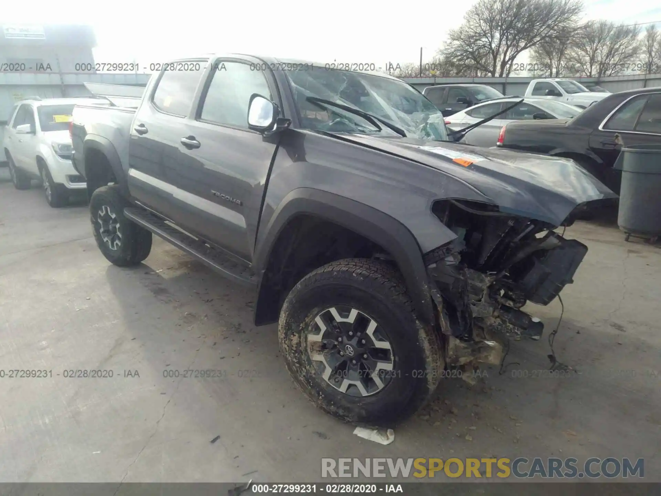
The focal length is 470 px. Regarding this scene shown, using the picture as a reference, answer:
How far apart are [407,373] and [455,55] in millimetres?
35907

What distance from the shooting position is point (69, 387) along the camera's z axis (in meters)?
2.93

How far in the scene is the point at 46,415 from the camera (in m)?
2.68

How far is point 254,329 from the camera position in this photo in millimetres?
3660

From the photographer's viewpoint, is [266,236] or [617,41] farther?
[617,41]

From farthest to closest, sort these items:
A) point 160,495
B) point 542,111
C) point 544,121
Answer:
point 542,111 → point 544,121 → point 160,495

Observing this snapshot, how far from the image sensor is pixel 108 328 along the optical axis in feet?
12.0

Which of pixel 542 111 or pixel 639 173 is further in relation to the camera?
pixel 542 111

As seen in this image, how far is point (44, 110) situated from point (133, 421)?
25.5 feet

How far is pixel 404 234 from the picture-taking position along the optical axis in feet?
6.94

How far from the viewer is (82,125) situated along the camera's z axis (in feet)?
15.9

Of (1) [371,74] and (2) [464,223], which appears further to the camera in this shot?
(1) [371,74]

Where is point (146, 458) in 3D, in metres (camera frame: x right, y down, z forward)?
(-0.93, 1.06, 2.37)

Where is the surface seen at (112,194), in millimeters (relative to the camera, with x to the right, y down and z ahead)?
(-2091, -511, 4492)

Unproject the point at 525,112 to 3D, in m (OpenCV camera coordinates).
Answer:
(3.90, -2.71, 9.35)

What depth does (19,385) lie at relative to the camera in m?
2.97

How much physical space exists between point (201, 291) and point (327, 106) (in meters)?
2.26

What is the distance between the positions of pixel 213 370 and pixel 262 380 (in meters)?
0.36

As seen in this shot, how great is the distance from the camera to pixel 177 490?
7.19 feet

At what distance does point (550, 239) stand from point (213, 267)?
84.1 inches

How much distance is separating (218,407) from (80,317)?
180cm

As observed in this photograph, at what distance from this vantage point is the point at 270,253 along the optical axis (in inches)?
106

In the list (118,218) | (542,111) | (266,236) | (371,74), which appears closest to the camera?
(266,236)
